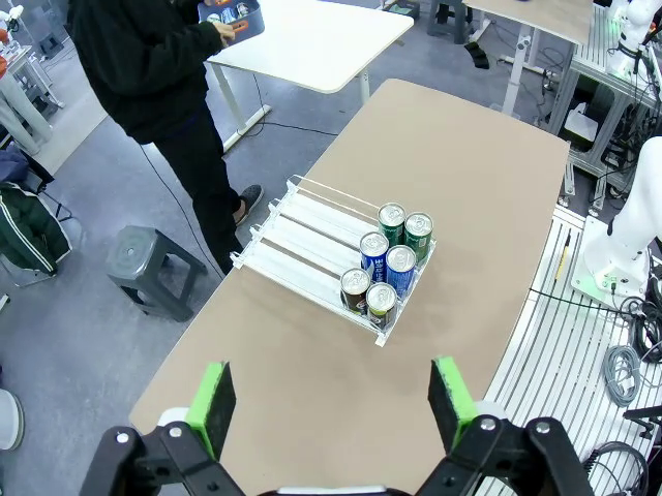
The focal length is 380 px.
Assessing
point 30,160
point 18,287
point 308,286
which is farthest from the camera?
point 18,287

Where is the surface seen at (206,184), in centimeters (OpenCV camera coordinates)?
(-45.5, -23.6, 127.5)

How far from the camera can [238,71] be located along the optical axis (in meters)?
2.744

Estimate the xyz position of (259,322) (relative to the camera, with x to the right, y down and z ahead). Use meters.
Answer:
(-0.153, 0.151, 0.752)

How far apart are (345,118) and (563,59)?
202.6 cm

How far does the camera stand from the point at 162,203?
7.071ft

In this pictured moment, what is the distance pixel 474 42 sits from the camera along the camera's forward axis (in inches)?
98.79

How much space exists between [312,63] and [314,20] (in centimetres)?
36.7

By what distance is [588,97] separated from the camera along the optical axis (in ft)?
5.728

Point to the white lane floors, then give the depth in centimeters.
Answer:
[301,233], 83.7 centimeters

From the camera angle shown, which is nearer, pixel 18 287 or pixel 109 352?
pixel 109 352

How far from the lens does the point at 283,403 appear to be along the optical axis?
2.190ft

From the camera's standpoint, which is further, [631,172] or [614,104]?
[631,172]

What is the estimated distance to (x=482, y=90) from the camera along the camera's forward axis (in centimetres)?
230.6

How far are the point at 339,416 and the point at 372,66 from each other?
2559mm

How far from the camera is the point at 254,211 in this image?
2036 mm

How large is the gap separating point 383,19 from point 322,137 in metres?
1.016

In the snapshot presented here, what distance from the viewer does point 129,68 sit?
759 mm
